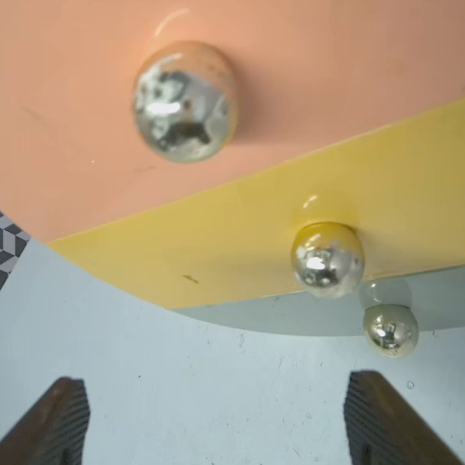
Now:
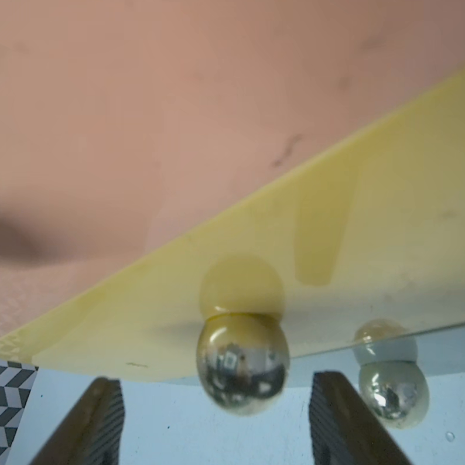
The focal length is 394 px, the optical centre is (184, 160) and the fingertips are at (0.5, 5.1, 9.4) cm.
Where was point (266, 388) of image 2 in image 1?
[345, 281]
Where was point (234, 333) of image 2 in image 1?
[325, 232]
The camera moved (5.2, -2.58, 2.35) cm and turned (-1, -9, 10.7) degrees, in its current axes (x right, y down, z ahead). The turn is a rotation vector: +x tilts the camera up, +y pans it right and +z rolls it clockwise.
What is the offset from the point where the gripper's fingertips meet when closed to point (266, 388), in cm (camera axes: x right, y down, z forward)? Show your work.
Same point in image 1: (345, 281)
Lens distortion: small
With the camera's turn undone = (345, 281) rotated by (1, 9, -10.7) degrees = (443, 243)
Disparity in x = 443 − 266 = 177 px
Pixels from centre = 443 − 184 = 259 px
Depth = (focal length × move right − pixels from centre × move ahead) ÷ disparity = (394 × 5.2 − 259 × 2.35) ÷ 177 = (2048.8 − 608.65) ÷ 177 = 1440.15 ÷ 177 = 8.1 cm
Right of the camera ≈ 1.7 cm
Down from the camera ≈ 4.4 cm
Offset = (right, down, depth) − fingertips = (1.7, 4.4, 8.1) − (0.5, 5.1, 9.4) = (1.2, -0.7, -1.3) cm
Is that point where the fingertips would close? maybe
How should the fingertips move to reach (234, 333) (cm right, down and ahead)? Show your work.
Same point in image 1: (325, 232)
Lens distortion: small
With the camera's turn undone = (325, 232) rotated by (1, 9, -10.7) degrees = (410, 195)
Disparity in x = 410 − 234 = 176 px
Pixels from centre = 410 − 184 = 226 px
Depth = (focal length × move right − pixels from centre × move ahead) ÷ disparity = (394 × 5.2 − 226 × 2.35) ÷ 176 = (2048.8 − 531.1) ÷ 176 = 1517.7 ÷ 176 = 8.6 cm
Right of the camera ≈ 1.1 cm
Down from the camera ≈ 3.5 cm
Offset = (right, down, depth) − fingertips = (1.1, 3.5, 8.6) − (0.5, 5.1, 9.4) = (0.6, -1.6, -0.8) cm
Is that point where the fingertips would close? maybe
